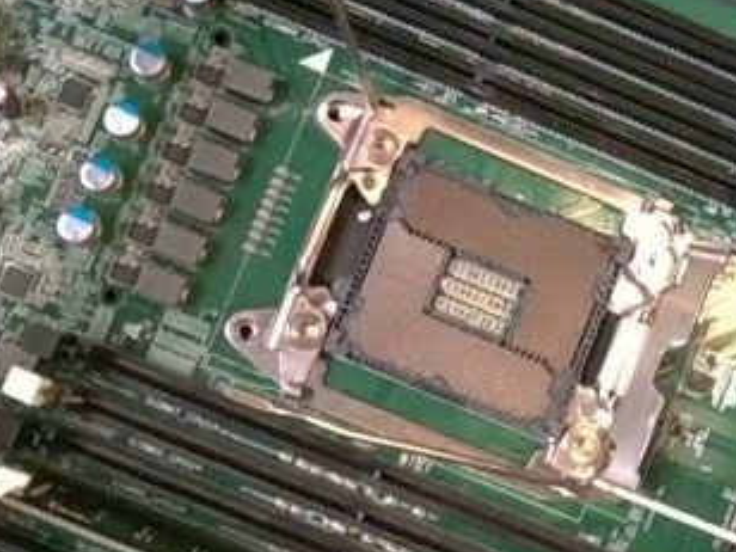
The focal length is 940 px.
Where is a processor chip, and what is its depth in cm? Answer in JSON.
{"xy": [479, 292], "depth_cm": 22.4}
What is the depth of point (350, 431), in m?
0.221
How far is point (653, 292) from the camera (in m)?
0.221
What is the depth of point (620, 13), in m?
0.223
